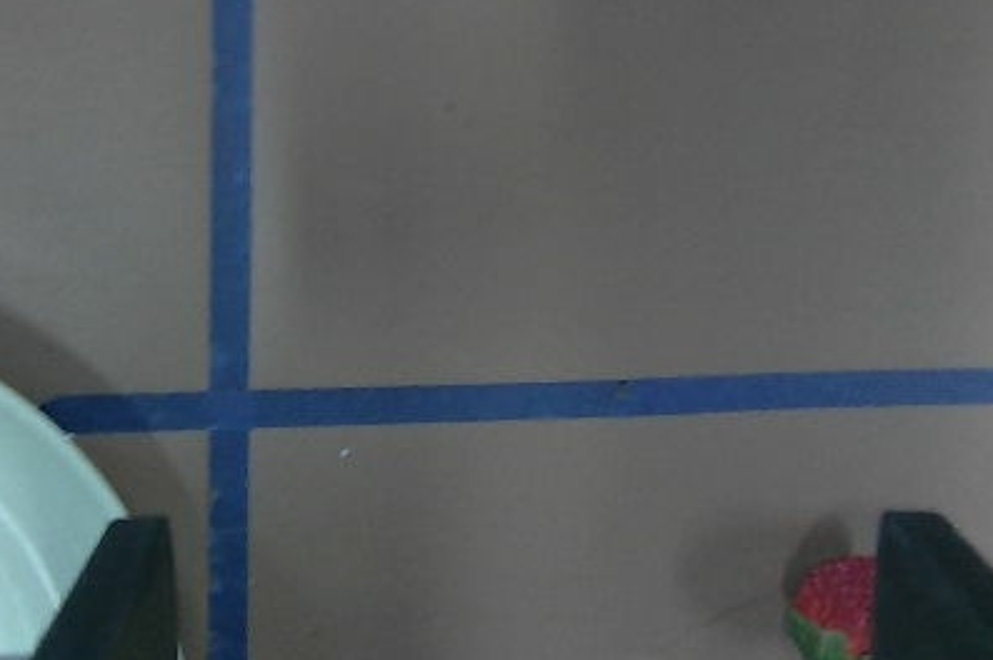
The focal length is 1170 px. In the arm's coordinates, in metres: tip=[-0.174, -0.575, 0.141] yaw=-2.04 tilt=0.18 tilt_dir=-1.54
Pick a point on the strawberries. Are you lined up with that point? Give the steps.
Strawberries: at (836, 616)
Where the gripper would land: (409, 355)
Gap right in the picture ≈ 0.105 m
Gap up in the picture ≈ -0.068 m
Picture right, in the arm's axes = (cos(yaw), sin(yaw)) = (cos(-2.04), sin(-2.04)) = (-0.452, -0.892)
Picture up, in the arm's axes = (-sin(yaw), cos(yaw)) = (0.892, -0.452)
Move = gap right × picture right + gap up × picture up = 0.105 × (-0.452, -0.892) + (-0.068) × (0.892, -0.452) = (-0.108, -0.063) m
Target = tip + move = (-0.174, -0.575) + (-0.108, -0.063) = (-0.282, -0.638) m
Length of the move = √((-0.108)² + (-0.063)²) = 0.125 m
Lined up (within 0.02 m)? 0.125 ≥ 0.02, so no
